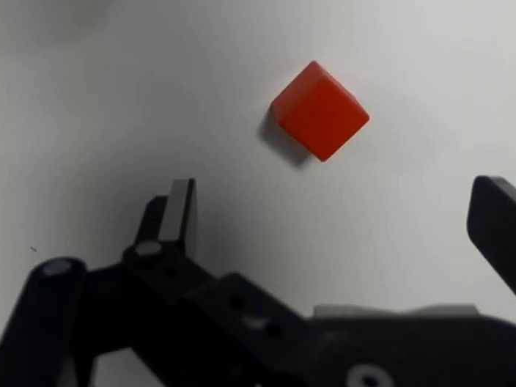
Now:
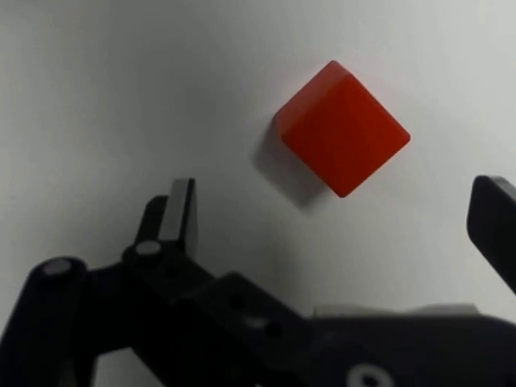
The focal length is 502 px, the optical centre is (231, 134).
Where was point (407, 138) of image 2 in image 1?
[367, 118]
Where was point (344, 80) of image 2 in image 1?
[321, 77]
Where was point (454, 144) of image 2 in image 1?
[404, 117]
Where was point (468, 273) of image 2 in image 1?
[419, 209]
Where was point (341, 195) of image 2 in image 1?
[322, 160]
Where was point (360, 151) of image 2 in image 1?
[334, 129]
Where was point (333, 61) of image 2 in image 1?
[313, 62]
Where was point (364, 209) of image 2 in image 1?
[341, 168]
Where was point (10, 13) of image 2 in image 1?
[71, 40]
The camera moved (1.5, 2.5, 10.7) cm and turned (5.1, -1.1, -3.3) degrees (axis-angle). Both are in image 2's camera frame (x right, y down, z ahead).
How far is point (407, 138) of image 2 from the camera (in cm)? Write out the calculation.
In image 1: (367, 118)
Lens distortion: small
Without the rotation = (367, 118) rotated by (-5.1, 1.1, 3.3) degrees = (377, 171)
Disparity in y = 171 − 138 = 33 px
Pixels from centre = 171 − 134 = 37 px
Depth = (focal length × move down − pixels from centre × move ahead) ÷ disparity = (502 × 2.5 − 37 × 10.7) ÷ 33 = (1255 − 395.9) ÷ 33 = 859.1 ÷ 33 = 26.0 cm
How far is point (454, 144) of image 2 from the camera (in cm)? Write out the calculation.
In image 1: (404, 117)
Lens distortion: small
Without the rotation = (404, 117) rotated by (-5.1, 1.1, 3.3) degrees = (415, 172)
Disparity in x = 415 − 454 = -39 px
Pixels from centre = 415 − 231 = 184 px
Depth = (focal length × move right − pixels from centre × move ahead) ÷ disparity = (502 × 1.5 − 184 × 10.7) ÷ (-39) = (753 − 1968.8) ÷ (-39) = -1215.8 ÷ (-39) = 31.2 cm
